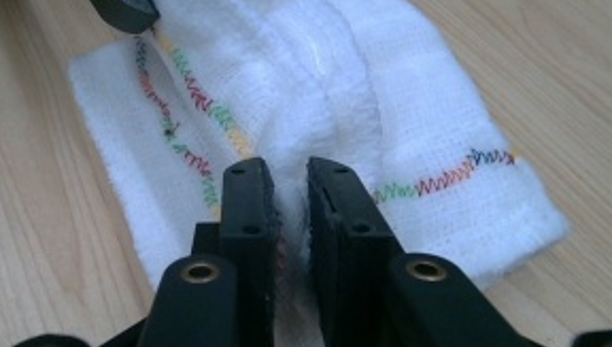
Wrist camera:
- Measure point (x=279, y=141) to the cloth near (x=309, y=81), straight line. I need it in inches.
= 0.6
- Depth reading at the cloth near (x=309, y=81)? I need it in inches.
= 4.0
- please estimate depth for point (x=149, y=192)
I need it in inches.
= 5.4
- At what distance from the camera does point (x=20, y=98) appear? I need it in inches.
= 6.4
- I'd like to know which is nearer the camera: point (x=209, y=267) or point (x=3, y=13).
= point (x=209, y=267)
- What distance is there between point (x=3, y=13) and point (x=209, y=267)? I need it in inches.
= 7.3
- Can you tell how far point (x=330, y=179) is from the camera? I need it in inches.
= 3.6
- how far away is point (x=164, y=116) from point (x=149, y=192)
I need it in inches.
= 1.0
